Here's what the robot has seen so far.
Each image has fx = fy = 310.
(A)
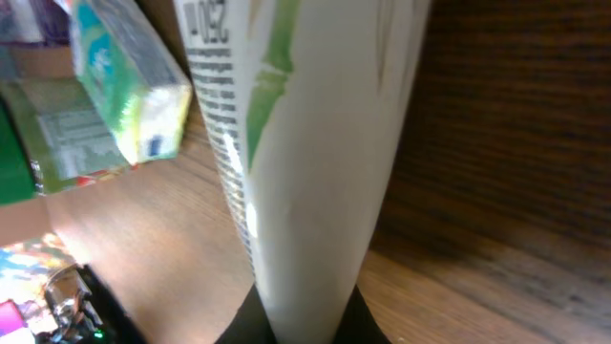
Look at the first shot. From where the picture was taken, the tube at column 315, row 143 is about 0.052 meters away.
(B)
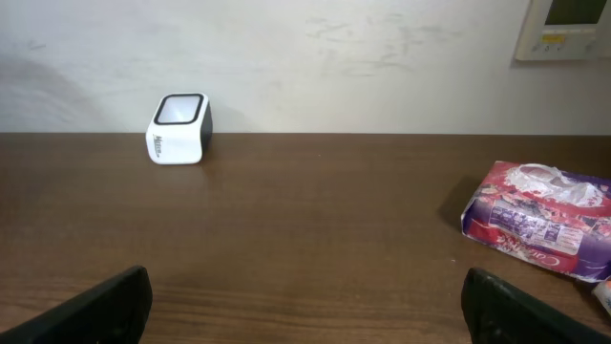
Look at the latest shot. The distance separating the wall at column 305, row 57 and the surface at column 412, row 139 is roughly 0.253 meters.
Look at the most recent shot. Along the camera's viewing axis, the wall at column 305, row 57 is 0.570 meters out.
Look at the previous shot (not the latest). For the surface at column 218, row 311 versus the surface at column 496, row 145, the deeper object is the surface at column 218, row 311.
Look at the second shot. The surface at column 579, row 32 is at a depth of 0.502 meters.
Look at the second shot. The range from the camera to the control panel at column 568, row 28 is 0.500 meters.
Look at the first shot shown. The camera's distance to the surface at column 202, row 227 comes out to 0.188 meters.
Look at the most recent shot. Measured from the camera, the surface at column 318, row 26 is 0.544 meters away.
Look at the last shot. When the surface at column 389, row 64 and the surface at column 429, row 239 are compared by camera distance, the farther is the surface at column 389, row 64.
